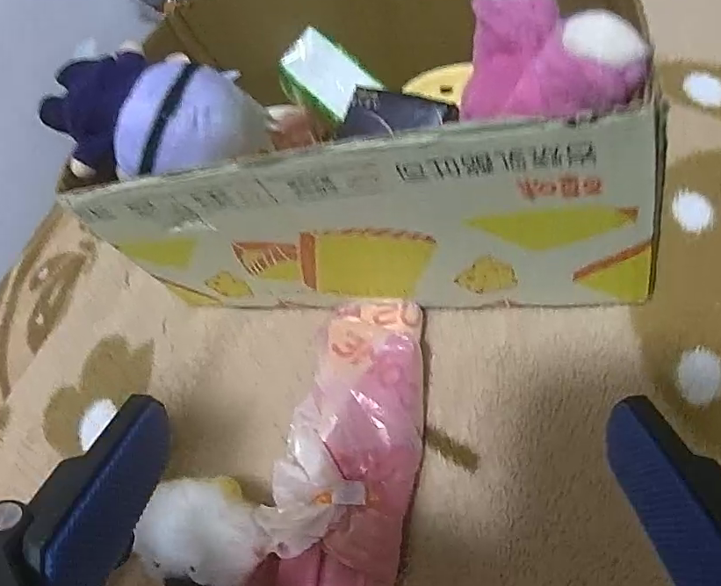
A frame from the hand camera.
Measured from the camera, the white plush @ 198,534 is eighteen centimetres away.
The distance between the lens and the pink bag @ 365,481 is nineteen centimetres.
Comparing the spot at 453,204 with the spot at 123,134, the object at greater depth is the spot at 123,134.
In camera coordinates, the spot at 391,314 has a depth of twenty-three centimetres.
